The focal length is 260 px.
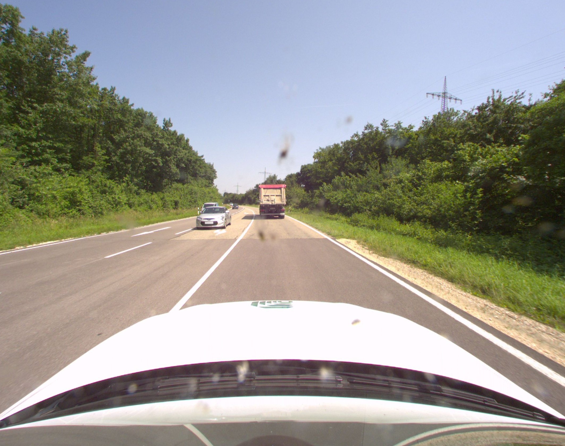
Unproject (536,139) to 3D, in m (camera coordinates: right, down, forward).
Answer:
(8.16, -2.67, 8.60)

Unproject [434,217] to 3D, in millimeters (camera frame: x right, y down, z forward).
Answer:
(7508, -324, 13224)

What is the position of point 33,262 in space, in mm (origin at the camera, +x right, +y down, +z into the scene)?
(-6853, 1062, 6784)

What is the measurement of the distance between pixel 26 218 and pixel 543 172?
23.7 meters

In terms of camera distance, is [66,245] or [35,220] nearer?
[66,245]

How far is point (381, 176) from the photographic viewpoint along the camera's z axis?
78.3 feet

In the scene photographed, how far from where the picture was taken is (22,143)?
24.7 meters

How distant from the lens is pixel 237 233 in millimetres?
13089

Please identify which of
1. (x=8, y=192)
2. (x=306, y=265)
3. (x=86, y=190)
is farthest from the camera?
(x=86, y=190)

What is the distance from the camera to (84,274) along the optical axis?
558 centimetres

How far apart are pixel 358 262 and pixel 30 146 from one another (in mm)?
32714

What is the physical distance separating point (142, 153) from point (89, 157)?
13.8m

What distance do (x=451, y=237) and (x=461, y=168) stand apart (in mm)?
9167

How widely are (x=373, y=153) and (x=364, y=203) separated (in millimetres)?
16280

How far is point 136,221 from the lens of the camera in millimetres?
20334

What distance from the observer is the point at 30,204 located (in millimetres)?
16236

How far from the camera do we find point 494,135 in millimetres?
21745

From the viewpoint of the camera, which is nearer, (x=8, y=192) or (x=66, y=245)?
(x=66, y=245)

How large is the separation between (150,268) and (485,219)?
12.5 m

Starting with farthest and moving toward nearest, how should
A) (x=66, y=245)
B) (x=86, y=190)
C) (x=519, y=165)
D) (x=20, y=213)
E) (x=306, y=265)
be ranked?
(x=86, y=190), (x=20, y=213), (x=519, y=165), (x=66, y=245), (x=306, y=265)

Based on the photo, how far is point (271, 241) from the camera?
10336mm

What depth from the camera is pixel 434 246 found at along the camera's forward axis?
8.23 m

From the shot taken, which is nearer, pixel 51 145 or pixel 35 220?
pixel 35 220
